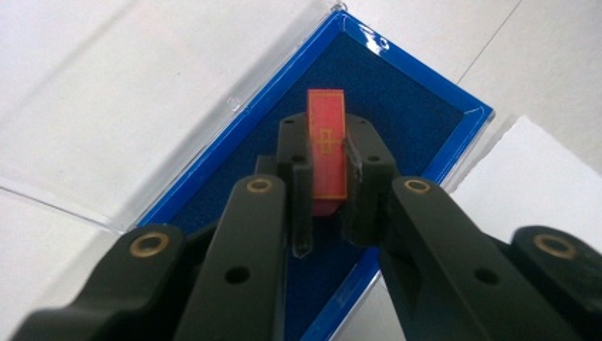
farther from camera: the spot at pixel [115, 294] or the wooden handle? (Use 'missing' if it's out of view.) missing
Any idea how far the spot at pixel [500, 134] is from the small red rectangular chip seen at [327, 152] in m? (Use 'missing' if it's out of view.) Just about 0.09 m.
